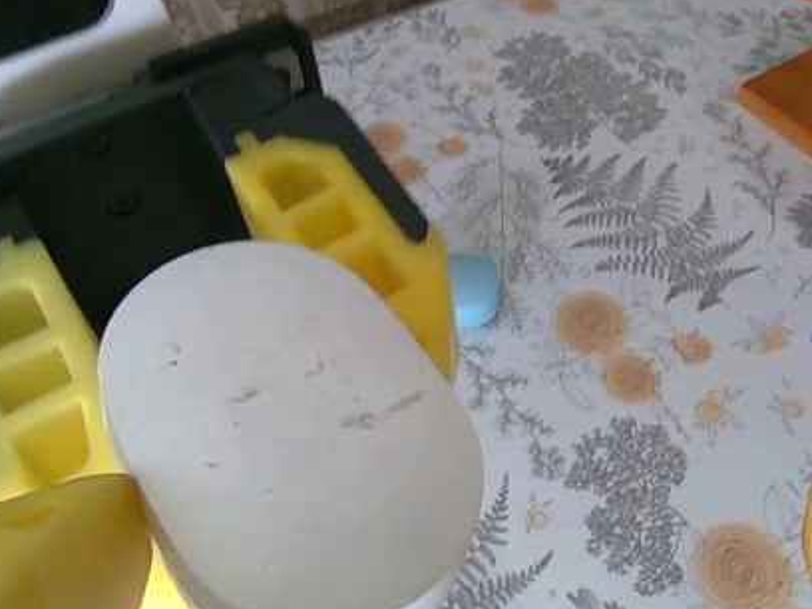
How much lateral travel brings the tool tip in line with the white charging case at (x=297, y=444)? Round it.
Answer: Left by 2 cm
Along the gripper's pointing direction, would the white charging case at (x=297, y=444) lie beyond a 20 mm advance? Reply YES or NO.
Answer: NO
